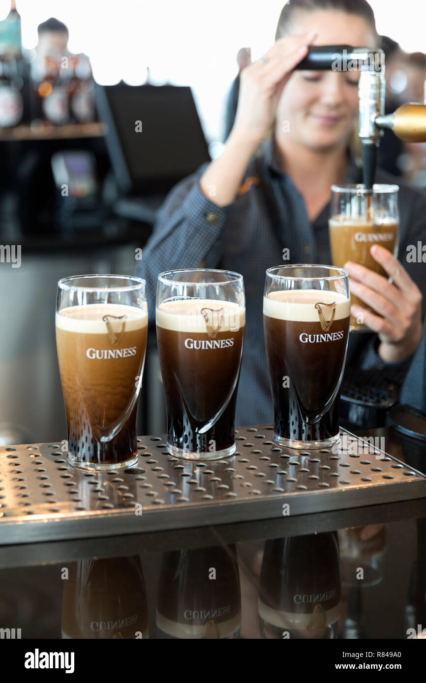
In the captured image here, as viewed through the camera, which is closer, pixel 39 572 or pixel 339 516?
pixel 39 572

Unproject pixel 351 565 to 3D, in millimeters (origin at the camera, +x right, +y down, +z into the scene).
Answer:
(124, 201, 680)

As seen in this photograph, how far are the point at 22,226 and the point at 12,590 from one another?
2494 millimetres

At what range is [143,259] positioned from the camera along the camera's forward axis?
5.55 feet

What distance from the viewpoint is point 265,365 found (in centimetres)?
166

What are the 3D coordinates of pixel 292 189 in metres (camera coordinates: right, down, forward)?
(0.18, -0.35, 1.74)

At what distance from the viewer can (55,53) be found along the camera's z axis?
3607 millimetres

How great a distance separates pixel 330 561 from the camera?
686 millimetres

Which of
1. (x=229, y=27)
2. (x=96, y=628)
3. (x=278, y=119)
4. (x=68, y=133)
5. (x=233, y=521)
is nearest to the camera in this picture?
(x=96, y=628)

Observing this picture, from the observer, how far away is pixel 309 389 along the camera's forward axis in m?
0.88

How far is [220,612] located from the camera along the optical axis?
2.00ft

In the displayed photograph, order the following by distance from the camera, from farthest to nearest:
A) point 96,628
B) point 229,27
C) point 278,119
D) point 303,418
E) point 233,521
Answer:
point 229,27 > point 278,119 > point 303,418 > point 233,521 > point 96,628

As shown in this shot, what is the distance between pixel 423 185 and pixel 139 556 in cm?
449

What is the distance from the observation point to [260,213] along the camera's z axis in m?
1.71

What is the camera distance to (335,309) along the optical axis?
858mm

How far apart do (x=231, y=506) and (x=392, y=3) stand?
18.4 ft

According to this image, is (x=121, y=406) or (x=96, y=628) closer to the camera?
(x=96, y=628)

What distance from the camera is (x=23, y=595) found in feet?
2.04

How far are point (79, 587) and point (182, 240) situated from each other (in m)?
1.05

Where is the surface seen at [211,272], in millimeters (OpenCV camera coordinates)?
(-2, -83, 923)

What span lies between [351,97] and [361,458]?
3.29ft

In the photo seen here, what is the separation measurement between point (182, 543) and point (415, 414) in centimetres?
43

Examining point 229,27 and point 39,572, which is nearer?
point 39,572
